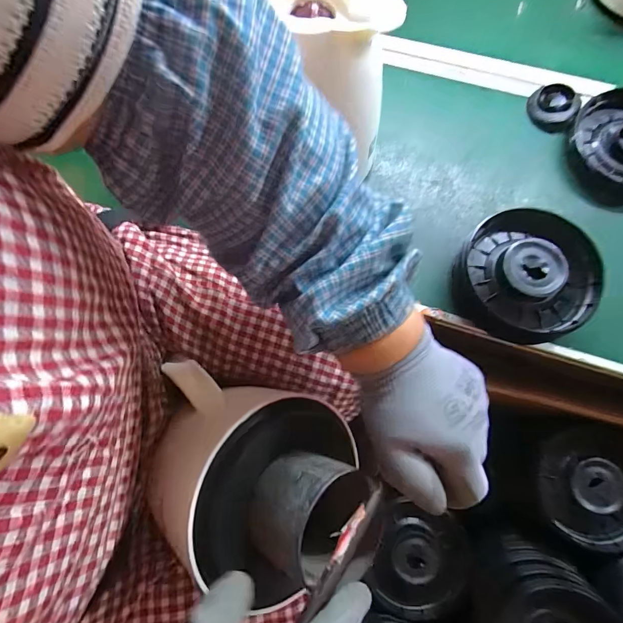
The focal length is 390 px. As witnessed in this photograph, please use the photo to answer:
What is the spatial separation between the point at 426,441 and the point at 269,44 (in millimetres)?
231

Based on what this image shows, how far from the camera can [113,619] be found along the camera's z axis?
280 millimetres

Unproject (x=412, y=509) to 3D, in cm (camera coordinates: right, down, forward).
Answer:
(13.8, 27.1, 52.9)

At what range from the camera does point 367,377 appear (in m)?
0.259

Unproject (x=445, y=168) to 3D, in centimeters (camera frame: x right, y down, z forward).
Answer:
(16.9, -18.1, 48.8)

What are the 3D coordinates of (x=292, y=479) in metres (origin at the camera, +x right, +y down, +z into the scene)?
(-0.012, 0.108, 0.248)

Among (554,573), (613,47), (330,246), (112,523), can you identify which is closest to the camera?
(330,246)

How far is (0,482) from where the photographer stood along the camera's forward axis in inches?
5.85

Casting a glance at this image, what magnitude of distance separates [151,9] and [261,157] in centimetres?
6.7

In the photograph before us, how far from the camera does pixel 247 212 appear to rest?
0.646ft

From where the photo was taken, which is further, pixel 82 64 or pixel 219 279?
pixel 219 279

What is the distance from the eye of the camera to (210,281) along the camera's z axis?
350mm

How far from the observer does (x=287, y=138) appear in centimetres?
18.5

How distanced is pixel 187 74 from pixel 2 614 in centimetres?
22.4

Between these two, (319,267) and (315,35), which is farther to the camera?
(315,35)

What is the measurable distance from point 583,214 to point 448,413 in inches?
15.01

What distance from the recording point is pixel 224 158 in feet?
0.593

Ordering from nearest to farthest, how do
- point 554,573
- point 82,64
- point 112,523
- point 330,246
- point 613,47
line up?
point 82,64 < point 330,246 < point 112,523 < point 554,573 < point 613,47

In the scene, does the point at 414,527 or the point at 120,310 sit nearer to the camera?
the point at 120,310

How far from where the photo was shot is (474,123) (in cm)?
49.9

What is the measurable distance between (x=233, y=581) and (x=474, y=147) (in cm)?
51.7

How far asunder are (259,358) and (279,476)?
11.1cm

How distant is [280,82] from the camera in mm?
181
